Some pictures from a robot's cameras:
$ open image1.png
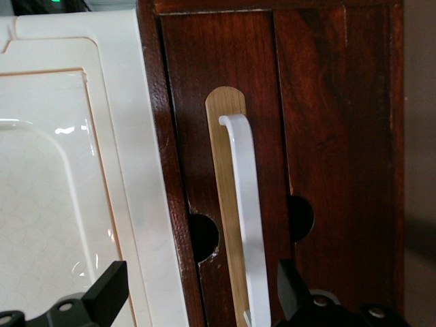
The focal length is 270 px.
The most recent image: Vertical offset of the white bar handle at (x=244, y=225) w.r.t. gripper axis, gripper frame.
Target offset 1.1 cm up.
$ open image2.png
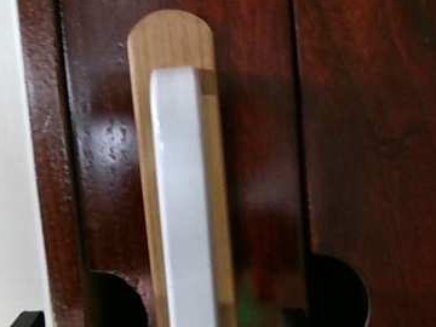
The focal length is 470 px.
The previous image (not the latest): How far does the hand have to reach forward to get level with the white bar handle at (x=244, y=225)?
The white bar handle at (x=244, y=225): 1.5 cm.
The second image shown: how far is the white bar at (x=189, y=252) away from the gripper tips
I estimate 3.6 cm.
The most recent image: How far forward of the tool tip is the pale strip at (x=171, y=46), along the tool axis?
1.2 cm forward.
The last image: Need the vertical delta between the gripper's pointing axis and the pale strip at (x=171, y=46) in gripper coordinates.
I'd say 8.7 cm up.
